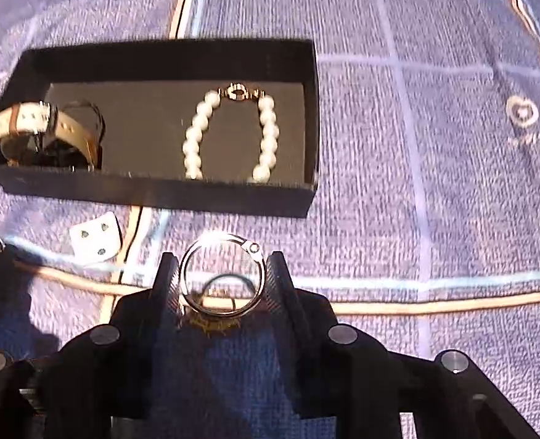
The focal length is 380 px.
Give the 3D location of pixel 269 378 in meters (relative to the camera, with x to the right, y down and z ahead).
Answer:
(0.001, 0.079, 0.178)

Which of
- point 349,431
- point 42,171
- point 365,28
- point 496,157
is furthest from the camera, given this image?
point 365,28

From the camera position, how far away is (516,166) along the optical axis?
0.702 feet

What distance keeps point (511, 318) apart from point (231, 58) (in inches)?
9.10

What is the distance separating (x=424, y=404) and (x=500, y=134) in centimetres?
22.3

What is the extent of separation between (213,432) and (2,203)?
0.629ft

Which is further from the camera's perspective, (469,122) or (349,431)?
(469,122)

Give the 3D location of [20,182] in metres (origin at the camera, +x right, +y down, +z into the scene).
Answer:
(-0.146, -0.018, 0.188)

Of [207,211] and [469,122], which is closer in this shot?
[207,211]

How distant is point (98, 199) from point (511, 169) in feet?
0.855

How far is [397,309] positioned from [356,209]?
0.061 meters

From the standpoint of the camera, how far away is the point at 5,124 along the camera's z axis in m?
0.164

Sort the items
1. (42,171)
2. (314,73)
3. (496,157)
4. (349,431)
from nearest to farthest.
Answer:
(349,431)
(42,171)
(314,73)
(496,157)

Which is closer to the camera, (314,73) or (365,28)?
(314,73)

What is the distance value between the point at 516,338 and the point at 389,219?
10.8 cm

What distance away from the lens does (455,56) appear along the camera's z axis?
24.8 cm

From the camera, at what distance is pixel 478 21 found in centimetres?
25.0

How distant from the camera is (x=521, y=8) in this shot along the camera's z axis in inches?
10.07

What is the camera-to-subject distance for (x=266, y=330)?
187 millimetres

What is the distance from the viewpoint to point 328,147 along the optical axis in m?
0.224

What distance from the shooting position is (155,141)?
22.4 centimetres

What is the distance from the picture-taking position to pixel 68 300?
0.188m

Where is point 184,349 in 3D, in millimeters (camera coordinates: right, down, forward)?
(-42, 67, 183)
